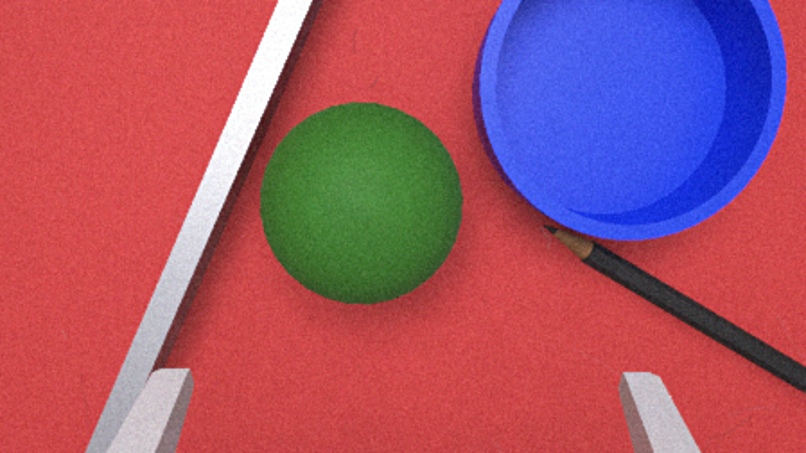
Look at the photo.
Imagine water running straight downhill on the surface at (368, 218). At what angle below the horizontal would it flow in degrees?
7 deg

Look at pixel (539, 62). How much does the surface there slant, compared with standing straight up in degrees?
90 deg

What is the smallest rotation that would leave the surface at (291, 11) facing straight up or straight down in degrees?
0 deg

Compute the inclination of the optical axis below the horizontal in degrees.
83 deg

